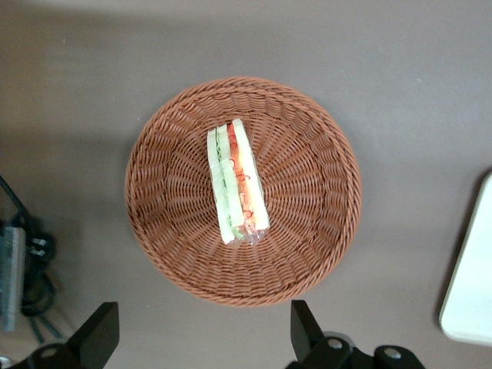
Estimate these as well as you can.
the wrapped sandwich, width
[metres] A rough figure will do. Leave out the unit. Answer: 0.05
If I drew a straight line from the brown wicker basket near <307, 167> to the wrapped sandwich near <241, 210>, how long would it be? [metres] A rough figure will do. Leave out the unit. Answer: 0.13
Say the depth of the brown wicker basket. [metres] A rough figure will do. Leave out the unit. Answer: 0.39
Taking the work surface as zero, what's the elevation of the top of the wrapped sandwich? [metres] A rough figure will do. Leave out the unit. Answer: 0.13
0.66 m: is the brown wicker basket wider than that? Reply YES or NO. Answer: NO
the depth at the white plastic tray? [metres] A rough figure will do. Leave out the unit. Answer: 0.44
